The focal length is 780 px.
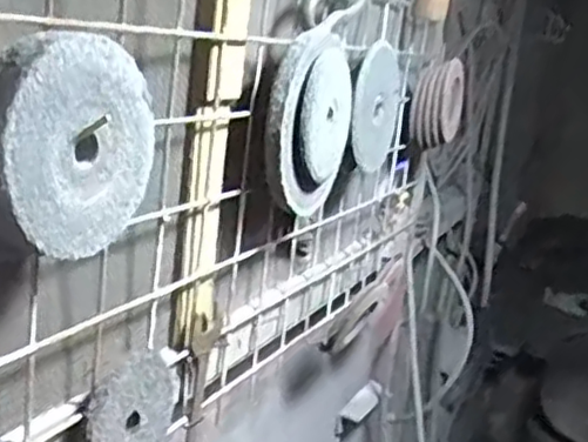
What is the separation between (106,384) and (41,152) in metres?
0.165

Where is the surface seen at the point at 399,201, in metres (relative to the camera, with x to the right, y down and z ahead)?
(0.124, -0.023, 0.922)

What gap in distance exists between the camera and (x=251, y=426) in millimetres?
782

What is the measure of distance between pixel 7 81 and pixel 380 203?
59.3 centimetres

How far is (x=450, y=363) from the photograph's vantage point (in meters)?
1.505

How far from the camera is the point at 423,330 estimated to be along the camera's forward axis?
151.1 cm

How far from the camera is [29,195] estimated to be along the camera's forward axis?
32.1cm

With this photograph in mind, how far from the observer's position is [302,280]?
703mm

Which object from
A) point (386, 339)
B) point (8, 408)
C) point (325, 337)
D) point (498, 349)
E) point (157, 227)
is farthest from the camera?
point (498, 349)

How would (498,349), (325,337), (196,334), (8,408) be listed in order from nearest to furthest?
(8,408) < (196,334) < (325,337) < (498,349)

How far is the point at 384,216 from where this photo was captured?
0.883 metres

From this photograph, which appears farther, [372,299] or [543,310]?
[543,310]

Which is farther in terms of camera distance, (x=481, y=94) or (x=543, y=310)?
(x=543, y=310)

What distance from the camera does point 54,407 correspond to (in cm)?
43.0

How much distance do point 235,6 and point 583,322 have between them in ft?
5.227

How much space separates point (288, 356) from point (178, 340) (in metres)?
0.308

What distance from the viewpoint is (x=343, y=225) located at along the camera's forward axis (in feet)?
2.521

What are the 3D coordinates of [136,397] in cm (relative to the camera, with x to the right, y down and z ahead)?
(-9.3, 10.5, 45.8)

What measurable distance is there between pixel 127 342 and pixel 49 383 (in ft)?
0.221

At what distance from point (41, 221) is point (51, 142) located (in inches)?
1.34

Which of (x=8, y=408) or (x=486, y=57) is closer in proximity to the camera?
(x=8, y=408)

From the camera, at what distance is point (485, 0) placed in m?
1.282

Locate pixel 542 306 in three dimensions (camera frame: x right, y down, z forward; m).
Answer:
(0.607, 0.208, 1.924)
